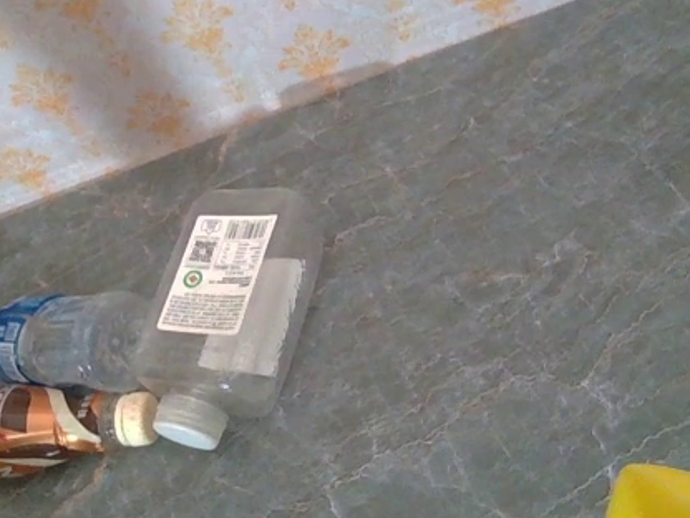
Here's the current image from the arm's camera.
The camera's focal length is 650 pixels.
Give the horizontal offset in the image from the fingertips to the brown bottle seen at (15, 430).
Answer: left 163 mm
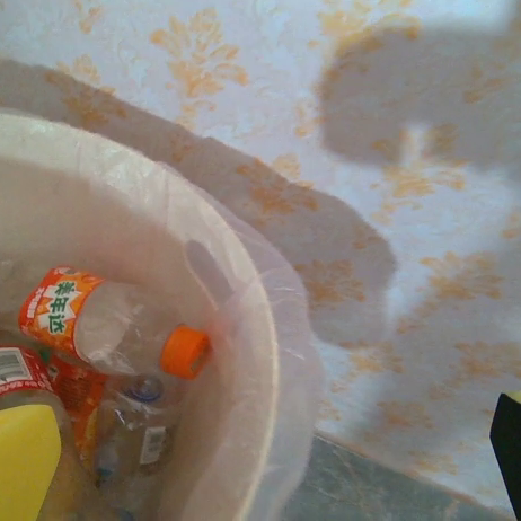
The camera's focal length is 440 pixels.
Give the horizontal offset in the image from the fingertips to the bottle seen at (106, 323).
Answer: left 102 mm
